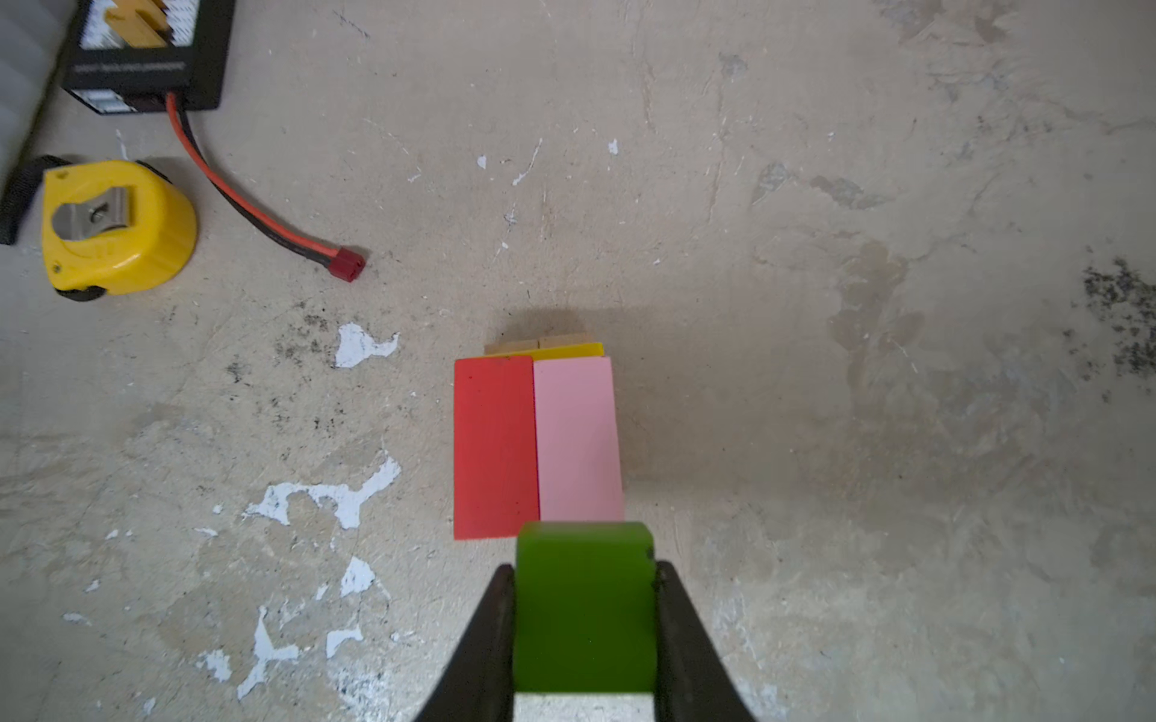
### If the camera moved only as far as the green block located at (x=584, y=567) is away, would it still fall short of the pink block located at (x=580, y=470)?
Yes.

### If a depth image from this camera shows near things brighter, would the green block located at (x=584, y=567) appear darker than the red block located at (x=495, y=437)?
No.

